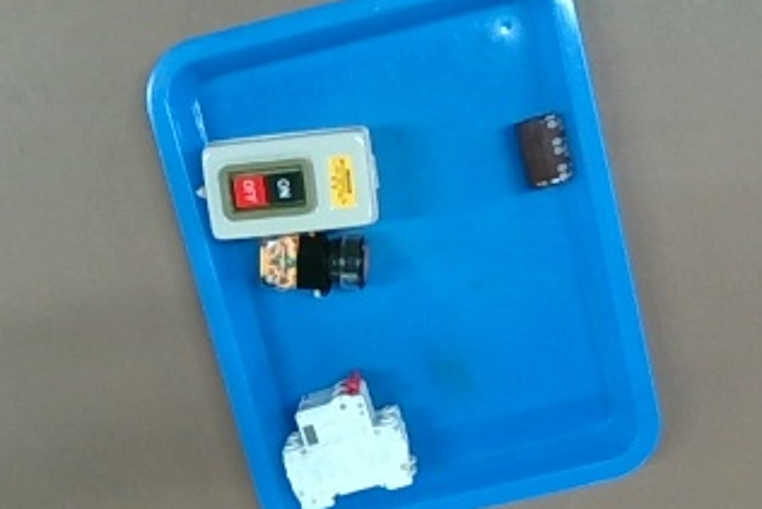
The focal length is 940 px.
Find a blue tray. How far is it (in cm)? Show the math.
Position in the image: (495, 322)
Edges: (346, 1), (473, 508)
Size in the image = sqrt((473 - 346)**2 + (508 - 1)**2) = 523 px
True size ~ 32.8 cm
Distance = focal length * true size / size in the image = 940 * 32.8 / 523 = 59.0 cm
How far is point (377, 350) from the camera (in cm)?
61.6
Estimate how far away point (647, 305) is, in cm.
60.7
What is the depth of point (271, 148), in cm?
54.3
